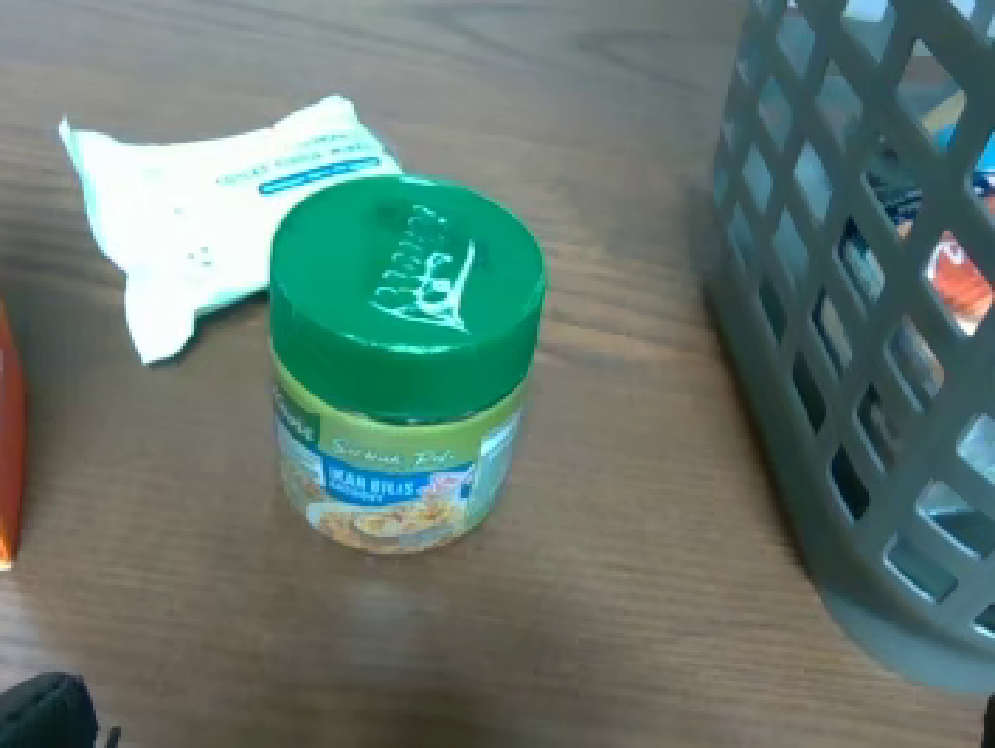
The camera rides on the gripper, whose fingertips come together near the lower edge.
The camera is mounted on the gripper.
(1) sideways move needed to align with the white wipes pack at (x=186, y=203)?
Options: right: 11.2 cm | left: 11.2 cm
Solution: left: 11.2 cm
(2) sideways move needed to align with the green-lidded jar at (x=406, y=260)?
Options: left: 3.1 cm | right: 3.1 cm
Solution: left: 3.1 cm
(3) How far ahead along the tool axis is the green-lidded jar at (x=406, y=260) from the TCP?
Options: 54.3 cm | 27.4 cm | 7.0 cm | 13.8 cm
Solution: 13.8 cm
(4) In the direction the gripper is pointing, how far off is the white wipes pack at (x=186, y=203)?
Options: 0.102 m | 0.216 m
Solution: 0.216 m
